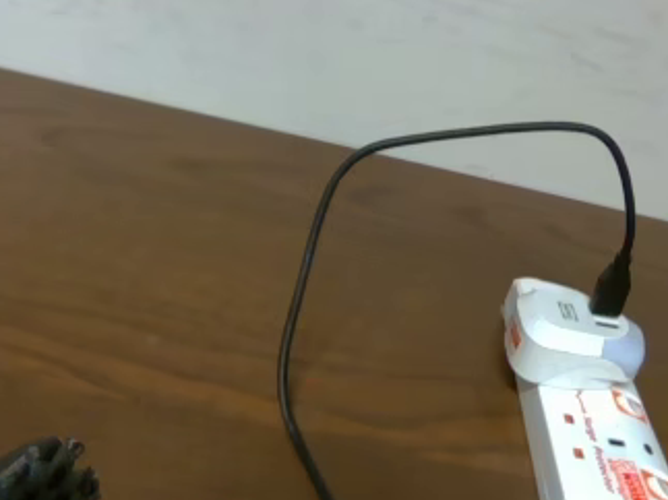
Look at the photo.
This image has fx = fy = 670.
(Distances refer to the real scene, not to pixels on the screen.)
The estimated distance from pixel (110, 389) to pixel (563, 275) is 32.7 cm.
The distance separating pixel (216, 151) and pixel (513, 255) is roughly 25.5 cm.
Pixel (563, 275) sits 49.2 cm from the camera.
Seen from the camera, of pixel (110, 389) and pixel (27, 102) the further one is pixel (27, 102).
Straight-line distance, pixel (652, 261) to pixel (503, 261): 15.0 cm.
Along the camera's viewing axis, pixel (503, 261) is 49.4 cm out.
